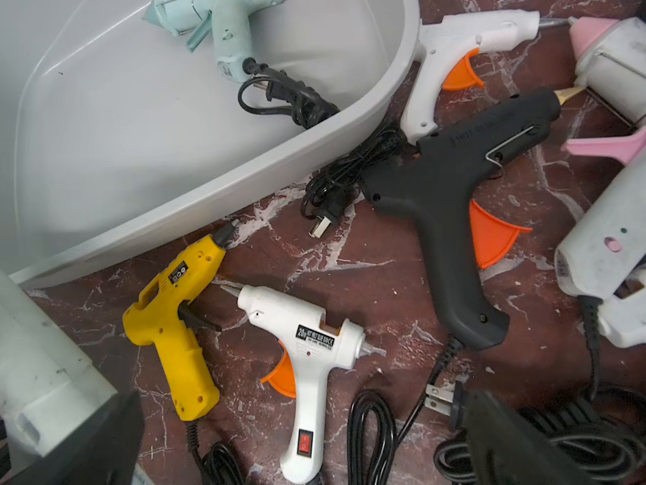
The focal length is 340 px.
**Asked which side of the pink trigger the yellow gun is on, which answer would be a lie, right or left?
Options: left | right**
right

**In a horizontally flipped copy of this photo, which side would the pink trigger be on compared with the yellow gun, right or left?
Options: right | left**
left

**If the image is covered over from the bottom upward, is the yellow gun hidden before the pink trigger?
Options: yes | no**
yes

